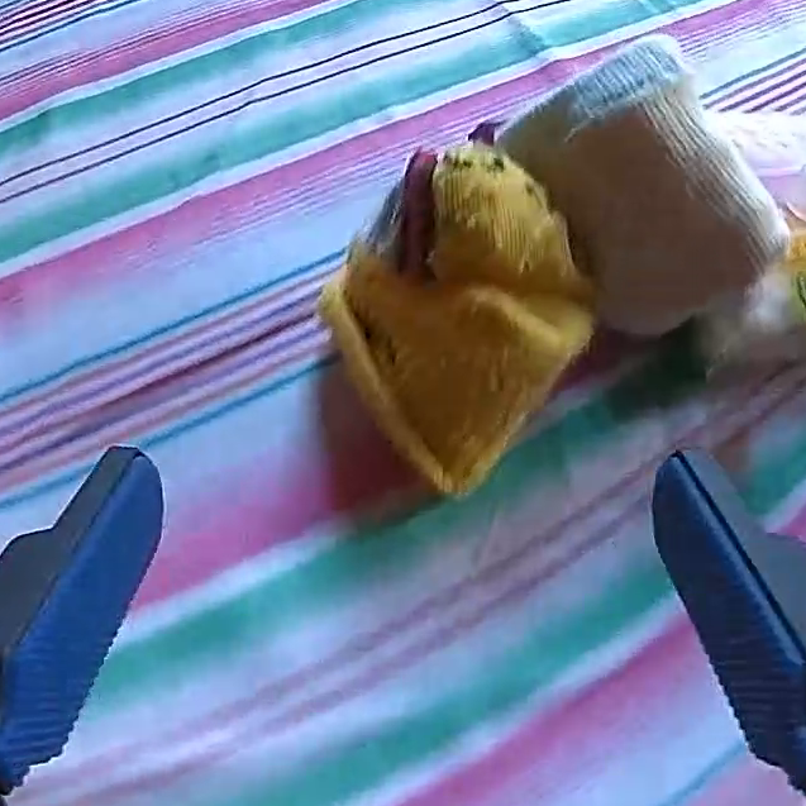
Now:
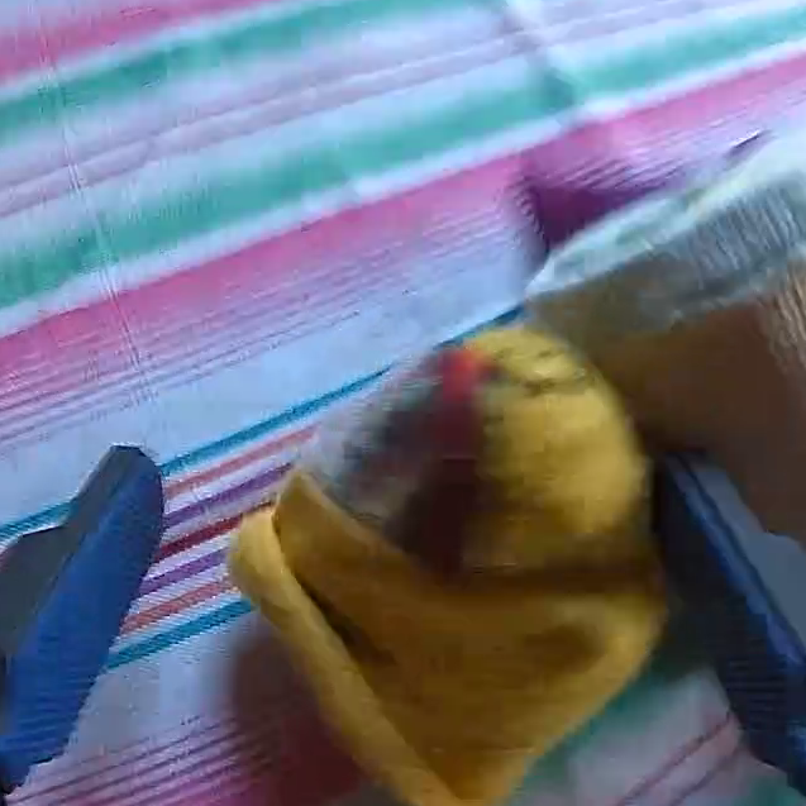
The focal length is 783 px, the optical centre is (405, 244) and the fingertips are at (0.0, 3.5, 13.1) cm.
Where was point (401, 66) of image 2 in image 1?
[419, 34]
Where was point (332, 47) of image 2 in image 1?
[369, 27]
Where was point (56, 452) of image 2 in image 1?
[201, 277]
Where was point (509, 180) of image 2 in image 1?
[497, 99]
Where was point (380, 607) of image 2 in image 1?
[387, 310]
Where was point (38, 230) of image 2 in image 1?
[179, 151]
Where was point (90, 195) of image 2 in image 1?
[212, 127]
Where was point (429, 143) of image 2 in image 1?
[441, 81]
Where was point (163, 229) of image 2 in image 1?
[265, 145]
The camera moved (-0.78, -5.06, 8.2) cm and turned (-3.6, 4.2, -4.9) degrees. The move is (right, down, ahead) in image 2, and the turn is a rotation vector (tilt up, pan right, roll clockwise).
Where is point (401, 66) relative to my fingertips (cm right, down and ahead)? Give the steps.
Match in image 1: (419, 34)
Lens distortion: small
Corrected for the turn = (419, 34) rotated by (3.6, -4.2, 4.9) degrees = (382, -20)
Shift in y = -20 - 66 = -86 px
Pixels from centre = -20 - 244 = -264 px
Depth = (focal length * move down - pixels from centre * move ahead) / shift = (783 * (-5.06) - (-264) * 8.2) / (-86) = (-3961.98 - (-2164.8)) / (-86) = -1797.18 / (-86) = 20.9 cm
Right of the camera = (x - centre x) * depth / focal length = (401 - 405) * 20.9 / 783 = -0.1 cm
Down from the camera = (y - centre y) * depth / focal length = (66 - 244) * 20.9 / 783 = -4.8 cm
From the fingertips = (right, down, depth) - fingertips = (-0.1, -4.8, 20.9) - (0.0, 3.5, 13.1) = (-0.1, -8.3, 7.8) cm
Between the fingers? no
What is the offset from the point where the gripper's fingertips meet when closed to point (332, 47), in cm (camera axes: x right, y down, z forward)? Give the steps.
Match in image 1: (369, 27)
Lens distortion: small
Corrected for the turn = (369, 27) rotated by (3.6, -4.2, 4.9) degrees = (331, -33)
Shift in y = -33 - 47 = -80 px
Pixels from centre = -33 - 244 = -277 px
Depth = (focal length * move down - pixels from centre * move ahead) / shift = (783 * (-5.06) - (-277) * 8.2) / (-80) = (-3961.98 - (-2271.4)) / (-80) = -1690.58 / (-80) = 21.1 cm
Right of the camera = (x - centre x) * depth / focal length = (332 - 405) * 21.1 / 783 = -2.0 cm
Down from the camera = (y - centre y) * depth / focal length = (47 - 244) * 21.1 / 783 = -5.3 cm
From the fingertips = (right, down, depth) - fingertips = (-2.0, -5.3, 21.1) - (0.0, 3.5, 13.1) = (-2.0, -8.8, 8.0) cm
Between the fingers? no
